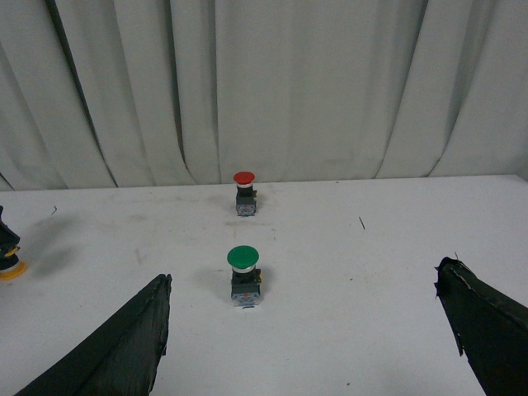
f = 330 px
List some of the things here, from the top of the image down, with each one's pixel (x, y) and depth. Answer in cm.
1. red push button: [241, 177]; 57.5 cm
2. green push button: [242, 258]; 38.9 cm

